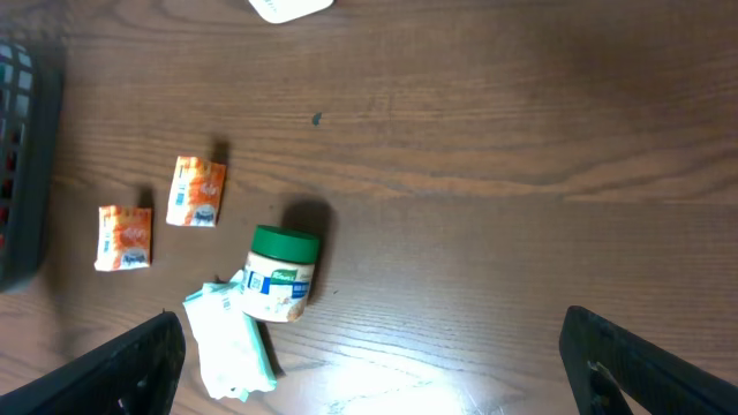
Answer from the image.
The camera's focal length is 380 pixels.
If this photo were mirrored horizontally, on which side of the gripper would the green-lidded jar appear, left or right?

Right.

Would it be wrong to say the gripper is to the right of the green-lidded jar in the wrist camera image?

No.

